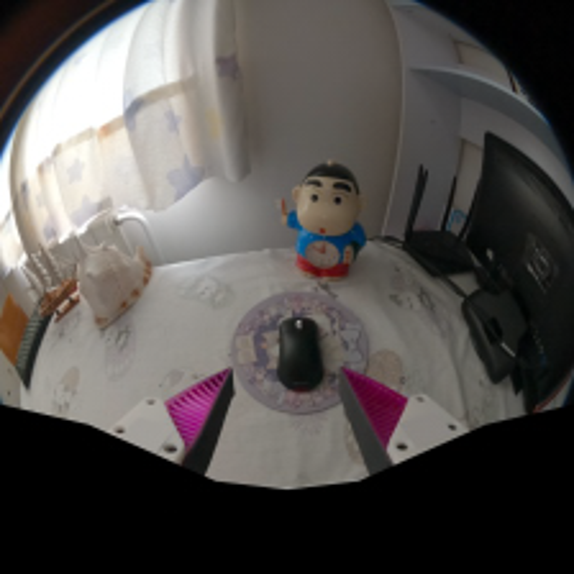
Q: i wonder if the dark computer mouse at column 301, row 367 is wider than 4 cm
Write 1 for yes and 0 for no.
A: 1
Q: Which is the more distant of the figurine at column 329, row 237 and the dark computer mouse at column 301, row 367? Answer in a sentence.
A: Looking at the figurine at column 329, row 237 and the dark computer mouse at column 301, row 367, the one further back is the figurine.
